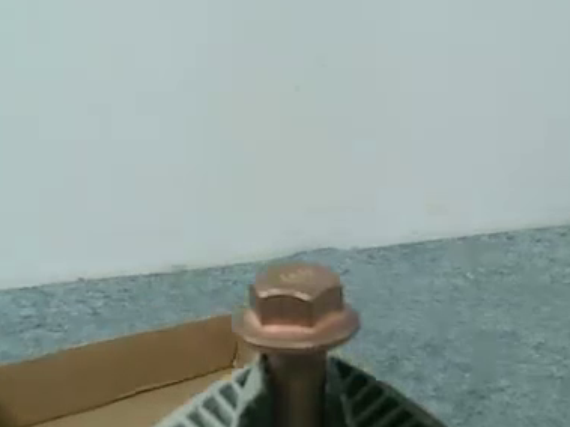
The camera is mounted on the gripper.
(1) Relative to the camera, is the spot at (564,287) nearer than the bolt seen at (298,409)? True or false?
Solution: False
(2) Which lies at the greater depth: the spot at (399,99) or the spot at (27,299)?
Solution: Comparing the spot at (399,99) with the spot at (27,299), the object at greater depth is the spot at (399,99).
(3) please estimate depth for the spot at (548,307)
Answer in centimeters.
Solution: In this image, the depth of the spot at (548,307) is roughly 49.7 cm.
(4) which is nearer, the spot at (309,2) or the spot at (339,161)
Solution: Of the spot at (339,161) and the spot at (309,2), the one nearer the lens is the spot at (309,2).
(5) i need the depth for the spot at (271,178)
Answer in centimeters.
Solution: The camera sees the spot at (271,178) at a depth of 52.8 cm.
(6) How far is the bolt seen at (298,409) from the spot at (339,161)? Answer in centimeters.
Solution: The estimated distance from the spot at (339,161) to the bolt seen at (298,409) is 44.0 cm.
